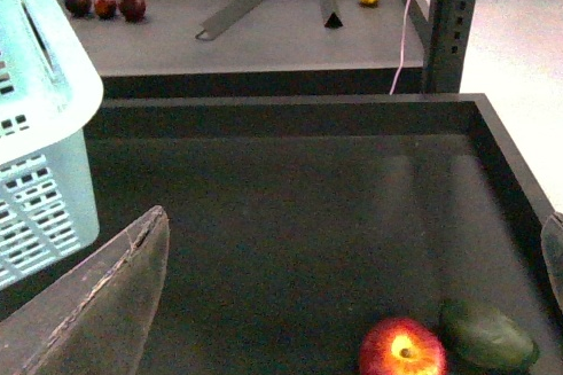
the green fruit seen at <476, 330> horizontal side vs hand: right
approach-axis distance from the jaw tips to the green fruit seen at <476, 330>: 0.212 meters
